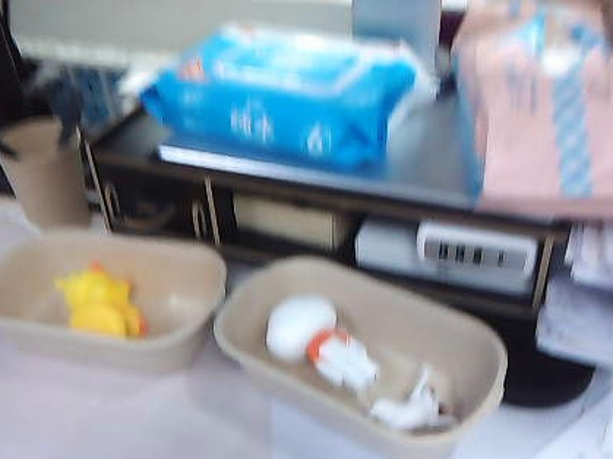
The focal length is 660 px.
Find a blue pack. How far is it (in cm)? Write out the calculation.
Location: (266, 91)
Opposite edges: (157, 79), (394, 109)
Apparent size = sqrt((394 - 157)^2 + (109 - 79)^2) = 239 px
Actual size: about 18.4 cm
Distance from the camera = focal length * actual size / apparent size = 660 * 18.4 / 239 = 50.8 cm
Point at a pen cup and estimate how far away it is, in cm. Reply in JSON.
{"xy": [46, 171], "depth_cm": 57.6}
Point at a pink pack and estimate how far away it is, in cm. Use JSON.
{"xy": [559, 142], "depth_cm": 39.9}
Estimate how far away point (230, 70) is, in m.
0.511
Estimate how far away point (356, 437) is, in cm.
41.9
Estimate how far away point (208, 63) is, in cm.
52.4
